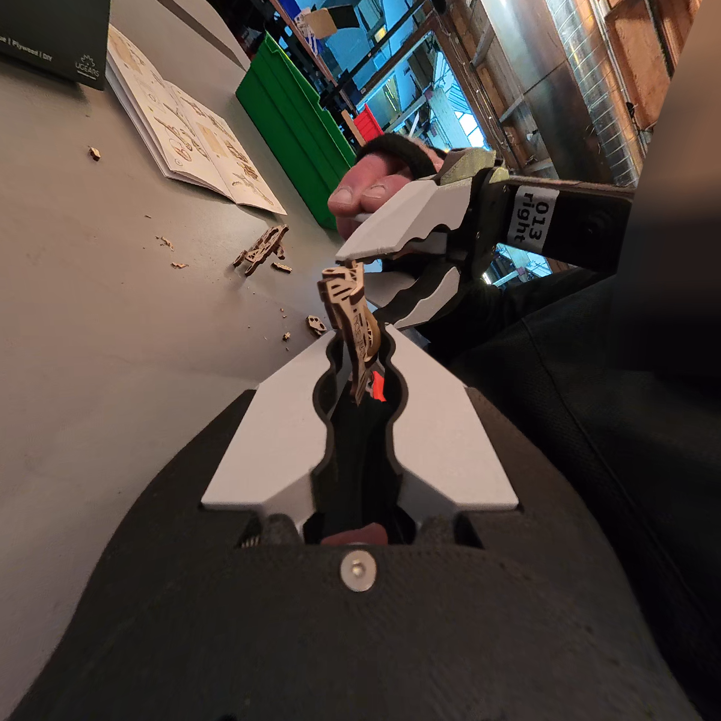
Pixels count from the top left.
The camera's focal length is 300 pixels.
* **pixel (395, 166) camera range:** 0.166 m
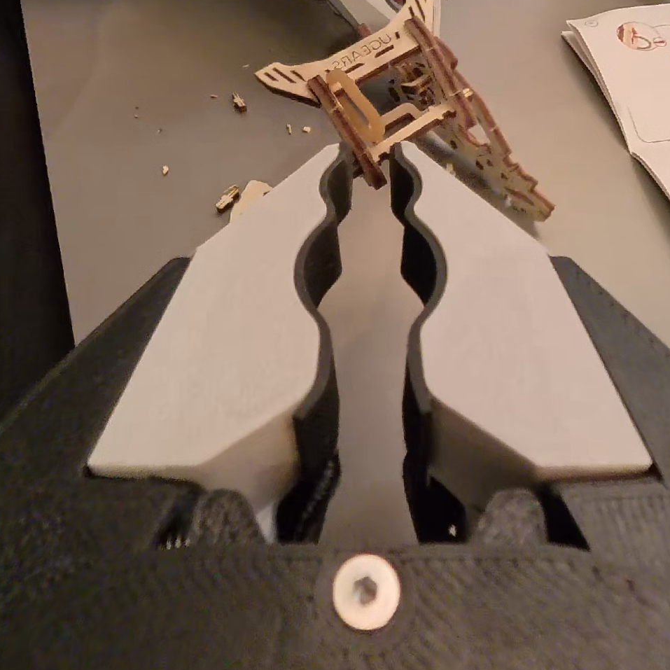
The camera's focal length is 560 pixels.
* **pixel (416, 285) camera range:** 0.108 m
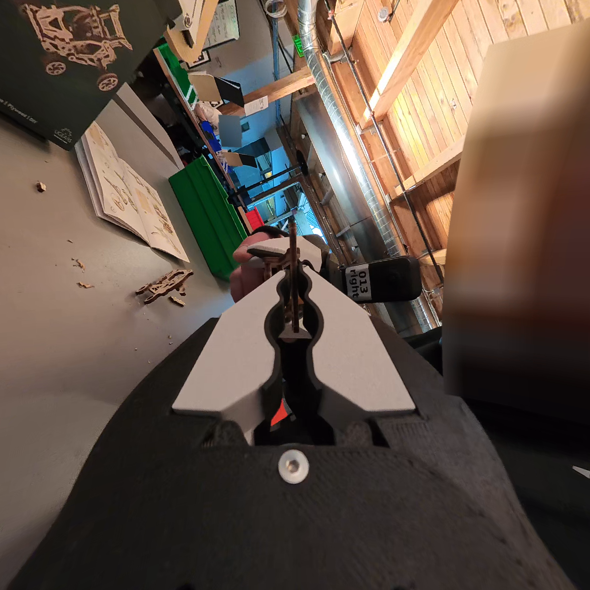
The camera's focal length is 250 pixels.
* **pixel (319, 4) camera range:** 3.955 m
